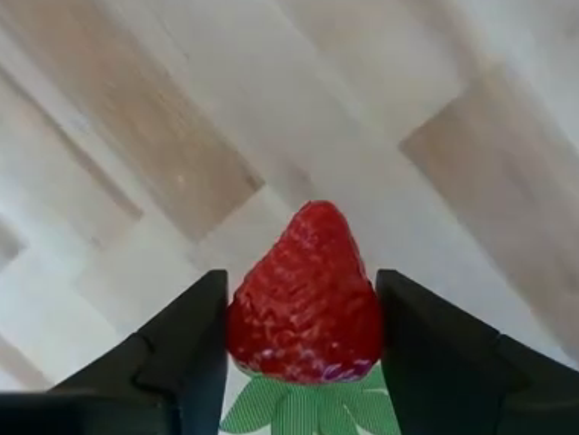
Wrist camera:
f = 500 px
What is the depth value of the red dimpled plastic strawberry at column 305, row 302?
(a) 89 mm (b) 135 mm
(a) 89 mm
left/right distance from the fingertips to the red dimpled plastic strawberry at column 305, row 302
left 3 mm
